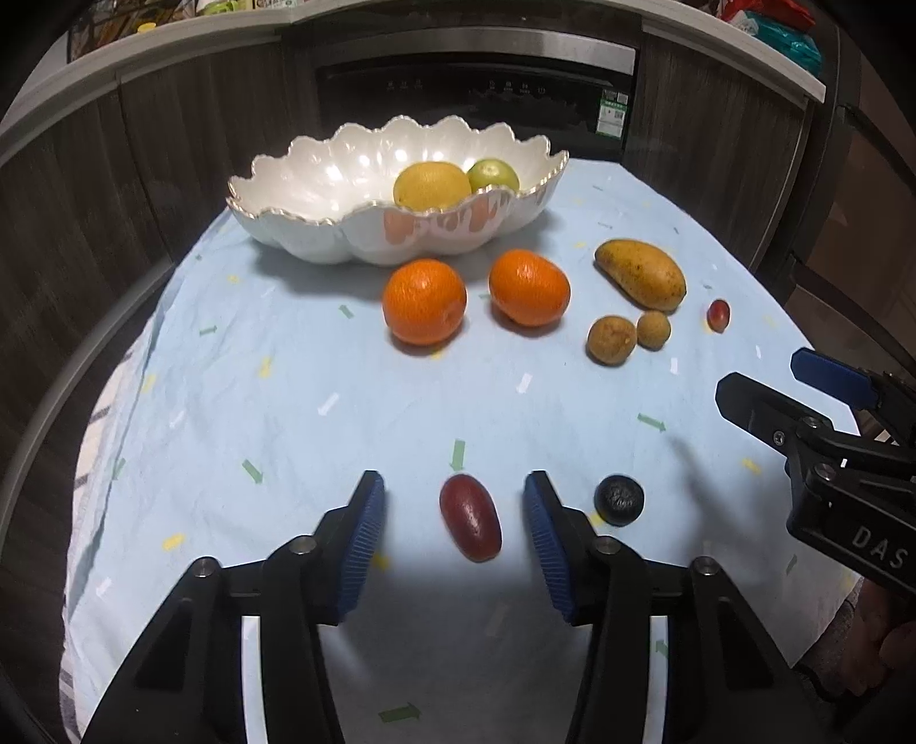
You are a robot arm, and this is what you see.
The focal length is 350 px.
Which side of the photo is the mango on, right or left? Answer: right
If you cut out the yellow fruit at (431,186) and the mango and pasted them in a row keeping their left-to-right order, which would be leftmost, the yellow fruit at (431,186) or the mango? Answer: the yellow fruit
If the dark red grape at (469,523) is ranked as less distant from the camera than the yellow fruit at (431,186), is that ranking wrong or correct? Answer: correct
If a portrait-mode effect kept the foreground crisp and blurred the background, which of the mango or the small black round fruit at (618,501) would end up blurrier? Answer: the mango
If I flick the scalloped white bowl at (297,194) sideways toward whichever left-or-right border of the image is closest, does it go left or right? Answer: left
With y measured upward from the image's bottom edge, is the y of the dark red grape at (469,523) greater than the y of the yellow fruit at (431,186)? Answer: no
